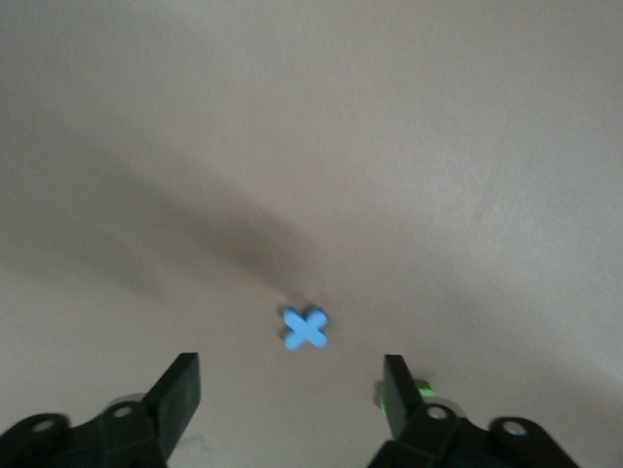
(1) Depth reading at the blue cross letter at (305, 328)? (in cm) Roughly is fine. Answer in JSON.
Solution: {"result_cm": 22}
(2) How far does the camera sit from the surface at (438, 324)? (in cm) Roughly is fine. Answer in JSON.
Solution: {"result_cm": 23}
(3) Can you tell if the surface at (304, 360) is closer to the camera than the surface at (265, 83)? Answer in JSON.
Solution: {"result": false}
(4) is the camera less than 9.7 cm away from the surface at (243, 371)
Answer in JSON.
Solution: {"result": false}
